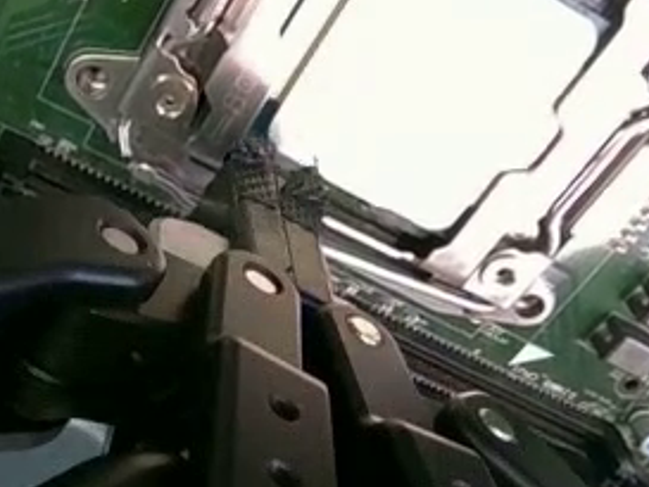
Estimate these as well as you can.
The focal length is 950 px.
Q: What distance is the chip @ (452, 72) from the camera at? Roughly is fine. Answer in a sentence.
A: The distance between the lens and the chip @ (452, 72) is 16 cm.
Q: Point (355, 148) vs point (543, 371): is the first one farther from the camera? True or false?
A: false
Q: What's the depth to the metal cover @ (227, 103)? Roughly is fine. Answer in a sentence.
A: Seen from the camera, the metal cover @ (227, 103) lies at a depth of 15 cm.
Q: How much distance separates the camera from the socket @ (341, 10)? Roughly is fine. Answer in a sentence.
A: From where the picture was taken, the socket @ (341, 10) is about 15 cm away.
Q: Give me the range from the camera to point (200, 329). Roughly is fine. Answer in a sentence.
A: The distance from the camera to point (200, 329) is 11 cm.
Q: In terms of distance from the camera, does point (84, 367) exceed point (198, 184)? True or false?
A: false
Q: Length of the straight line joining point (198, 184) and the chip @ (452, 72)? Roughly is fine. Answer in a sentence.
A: The segment joining point (198, 184) and the chip @ (452, 72) has a length of 5 cm.
